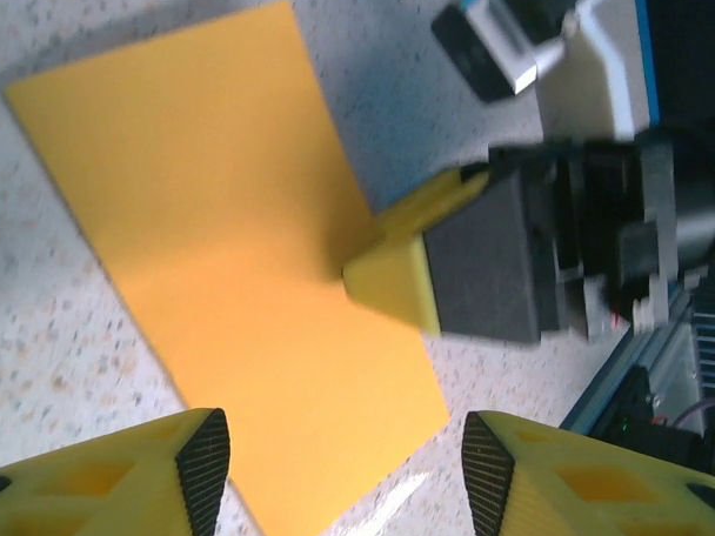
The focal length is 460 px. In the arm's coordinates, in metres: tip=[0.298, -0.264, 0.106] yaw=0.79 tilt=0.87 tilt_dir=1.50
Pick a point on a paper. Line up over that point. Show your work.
Paper: pixel (221, 207)
Going straight down, the gripper lands at: (172, 369)
Gap right in the image ≈ 0.015 m
Gap up in the image ≈ 0.060 m
Image right, in the arm's axes = (cos(yaw), sin(yaw)) = (cos(0.79), sin(0.79)) = (0.704, 0.710)
Image up, in the arm's axes = (-sin(yaw), cos(yaw)) = (-0.710, 0.704)
Move = gap right × image right + gap up × image up = 0.015 × (0.704, 0.710) + 0.060 × (-0.710, 0.704) = (-0.032, 0.053) m
Target = tip + move = (0.298, -0.264) + (-0.032, 0.053) = (0.266, -0.211) m
Length of the move = √((-0.032)² + 0.053²) = 0.062 m
Already lined up (within 0.02 m)? 0.062 ≥ 0.02, so no
